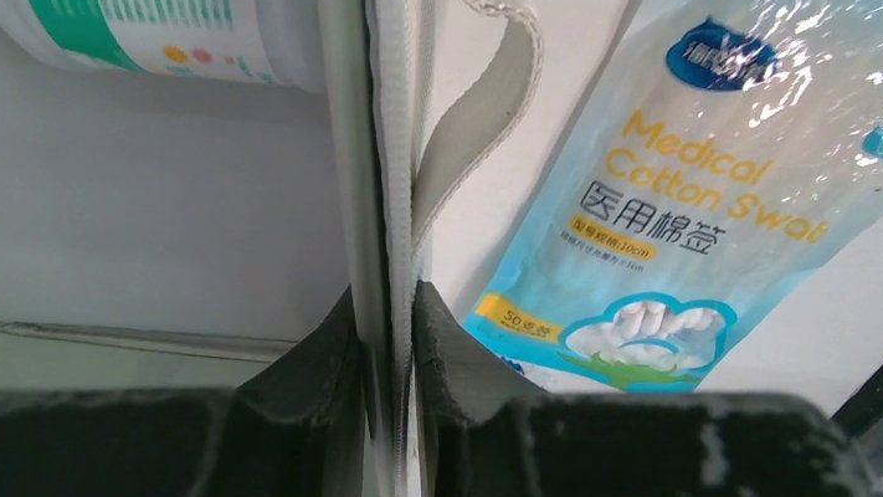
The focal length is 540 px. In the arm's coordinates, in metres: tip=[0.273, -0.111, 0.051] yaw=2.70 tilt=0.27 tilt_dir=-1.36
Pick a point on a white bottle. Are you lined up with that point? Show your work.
White bottle: at (135, 25)
Going straight down, the gripper lands at: (407, 220)
Gap right in the image ≈ -0.057 m
Gap up in the image ≈ 0.069 m
Image right, in the arm's axes = (cos(yaw), sin(yaw)) = (cos(2.70), sin(2.70)) = (-0.904, 0.427)
Image up, in the arm's axes = (-sin(yaw), cos(yaw)) = (-0.427, -0.904)
Move = gap right · image right + gap up · image up = -0.057 · (-0.904, 0.427) + 0.069 · (-0.427, -0.904) = (0.022, -0.087) m
New position = tip + move = (0.273, -0.111) + (0.022, -0.087) = (0.295, -0.198) m
Length of the move = √(0.022² + (-0.087)²) = 0.090 m
Lined up (within 0.02 m)? 0.090 ≥ 0.02, so no
